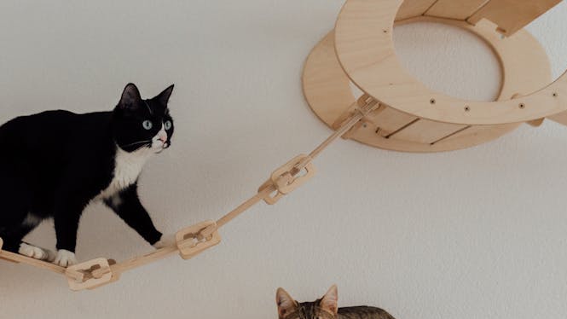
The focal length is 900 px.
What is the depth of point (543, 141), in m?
2.056
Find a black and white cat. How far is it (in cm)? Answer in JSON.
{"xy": [46, 172], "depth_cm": 185.4}
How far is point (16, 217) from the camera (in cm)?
183.5
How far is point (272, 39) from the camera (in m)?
2.067
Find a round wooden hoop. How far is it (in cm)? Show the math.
Location: (341, 97)
Edges: (308, 101), (548, 74)
Size in the image = sqrt((548 - 308)^2 + (101 - 74)^2) = 242 px
Actual size ≈ 54.6 cm
Depth = focal length * actual size / size in the image = 900 * 54.6 / 242 = 203.1 cm
